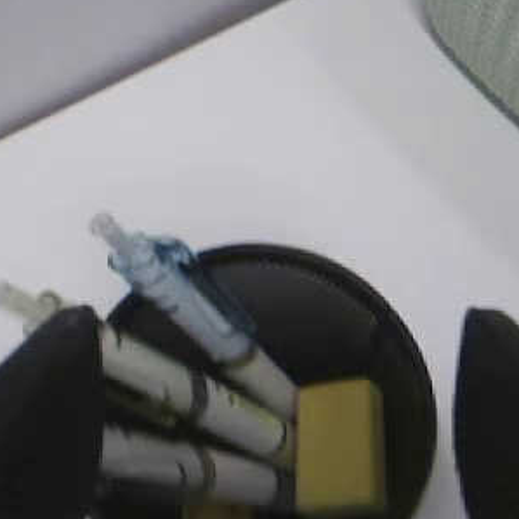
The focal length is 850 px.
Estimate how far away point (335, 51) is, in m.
0.364
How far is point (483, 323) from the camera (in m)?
0.111
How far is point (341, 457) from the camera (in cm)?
21.8
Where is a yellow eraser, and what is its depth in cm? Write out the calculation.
Location: (341, 440)
Edges: (340, 381), (340, 514)
Size in the image = 514 - 381 = 133 px
Actual size ≈ 3.3 cm
Depth = focal length * actual size / size in the image = 850 * 3.3 / 133 = 21.1 cm
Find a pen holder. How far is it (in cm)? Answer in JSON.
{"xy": [325, 327], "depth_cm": 23.2}
